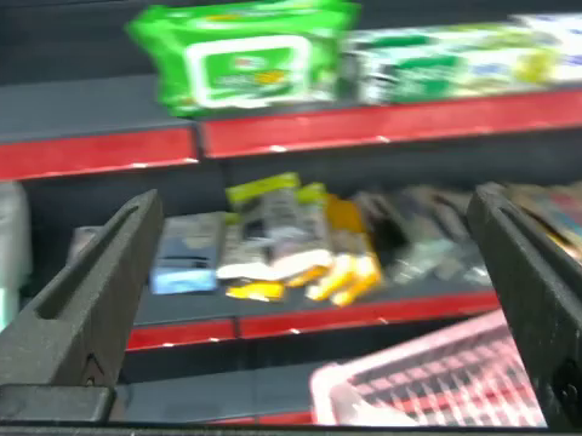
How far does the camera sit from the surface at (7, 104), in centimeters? 49.4 centimeters
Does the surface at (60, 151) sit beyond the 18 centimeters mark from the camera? yes
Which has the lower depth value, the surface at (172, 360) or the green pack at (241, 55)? the green pack at (241, 55)
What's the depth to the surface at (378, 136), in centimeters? 45.7 centimeters
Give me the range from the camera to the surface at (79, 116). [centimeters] 45.9 centimeters
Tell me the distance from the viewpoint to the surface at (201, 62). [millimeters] 387 millimeters
